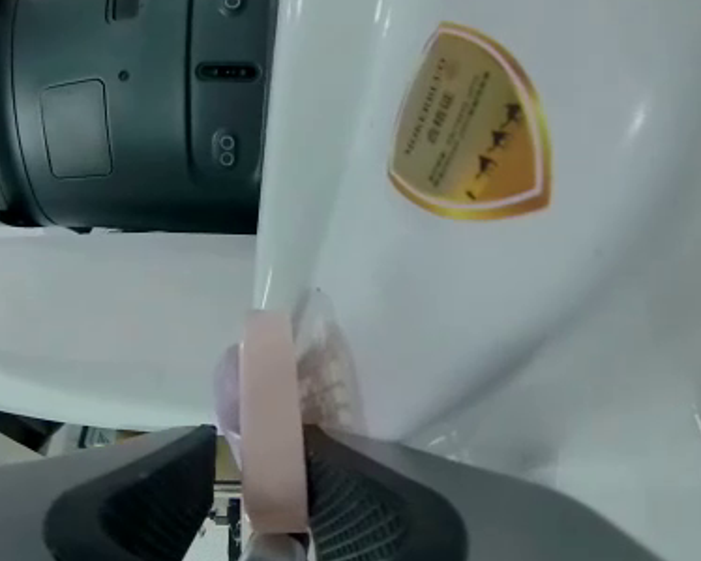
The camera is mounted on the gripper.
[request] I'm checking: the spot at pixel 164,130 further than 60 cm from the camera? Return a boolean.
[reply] false
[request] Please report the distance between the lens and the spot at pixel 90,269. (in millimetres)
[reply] The depth is 291 mm.
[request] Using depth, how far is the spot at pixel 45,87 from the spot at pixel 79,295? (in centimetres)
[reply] Just about 35.3 cm.
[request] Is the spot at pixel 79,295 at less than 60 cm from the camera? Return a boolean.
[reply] true
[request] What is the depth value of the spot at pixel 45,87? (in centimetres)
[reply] Its depth is about 22.4 cm.
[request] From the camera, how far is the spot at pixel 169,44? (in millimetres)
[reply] 282 mm from the camera.
